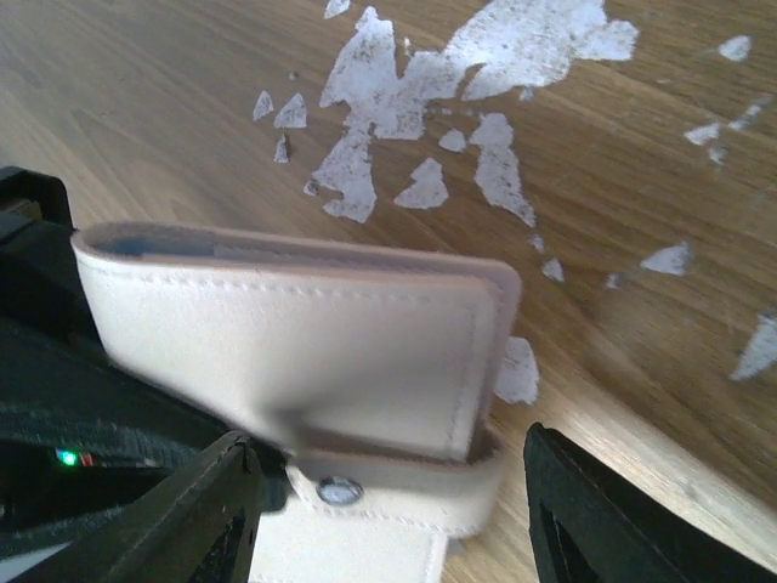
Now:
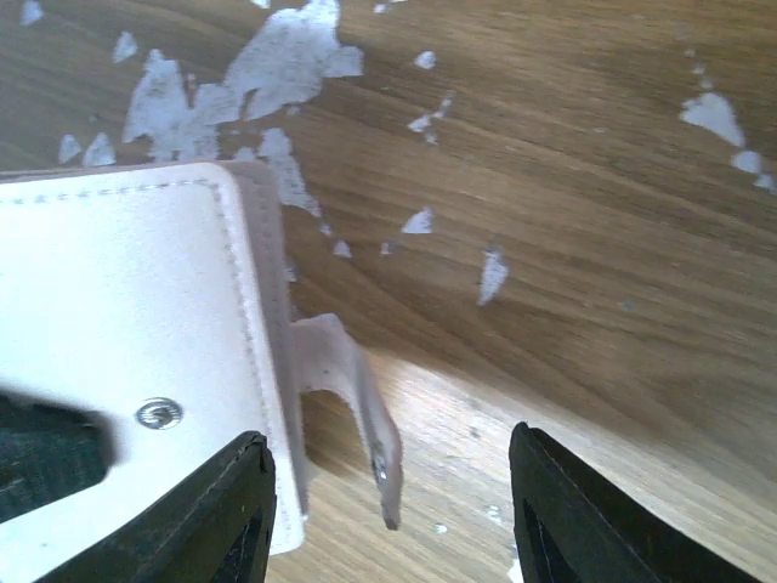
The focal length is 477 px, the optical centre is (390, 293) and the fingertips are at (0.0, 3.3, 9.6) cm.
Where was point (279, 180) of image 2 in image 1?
[491, 175]
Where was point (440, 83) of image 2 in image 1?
[750, 82]
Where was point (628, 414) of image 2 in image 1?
out of view
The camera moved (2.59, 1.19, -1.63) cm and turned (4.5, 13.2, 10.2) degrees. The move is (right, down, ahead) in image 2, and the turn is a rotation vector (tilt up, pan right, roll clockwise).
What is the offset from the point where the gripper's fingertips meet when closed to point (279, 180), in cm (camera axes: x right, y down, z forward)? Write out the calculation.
Match in image 1: (491, 175)
Lens distortion: small
With the camera's turn undone = (491, 175) rotated by (-4.5, -13.2, -10.2) degrees = (361, 210)
Parallax in x = 361 - 279 = 82 px
Pixels from centre = 361 - 390 = -29 px
Depth = (focal length · move right - pixels from centre · move ahead) / parallax = (477 · 2.59 - (-29) · (-1.63)) / 82 = (1235.43 - 47.27) / 82 = 1188.16 / 82 = 14.5 cm
Right of the camera = (x - centre x) · depth / focal length = (279 - 390) · 14.5 / 477 = -3.4 cm
Down from the camera = (y - centre y) · depth / focal length = (180 - 293) · 14.5 / 477 = -3.4 cm
Offset = (right, down, depth) - fingertips = (-3.4, -3.4, 14.5) - (0.0, 3.3, 9.6) = (-3.4, -6.7, 4.9) cm
Between the fingers? no
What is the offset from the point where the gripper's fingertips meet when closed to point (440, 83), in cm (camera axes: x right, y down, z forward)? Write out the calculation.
Match in image 1: (750, 82)
Lens distortion: small
With the camera's turn undone = (750, 82) rotated by (-4.5, -13.2, -10.2) degrees = (561, 105)
Parallax in x = 561 - 440 = 121 px
Pixels from centre = 561 - 390 = 171 px
Depth = (focal length · move right - pixels from centre · move ahead) / parallax = (477 · 2.59 - 171 · (-1.63)) / 121 = (1235.43 - (-278.73)) / 121 = 1514.16 / 121 = 12.5 cm
Right of the camera = (x - centre x) · depth / focal length = (440 - 390) · 12.5 / 477 = 1.3 cm
Down from the camera = (y - centre y) · depth / focal length = (83 - 293) · 12.5 / 477 = -5.5 cm
Offset = (right, down, depth) - fingertips = (1.3, -5.5, 12.5) - (0.0, 3.3, 9.6) = (1.3, -8.8, 2.9) cm
Between the fingers? no
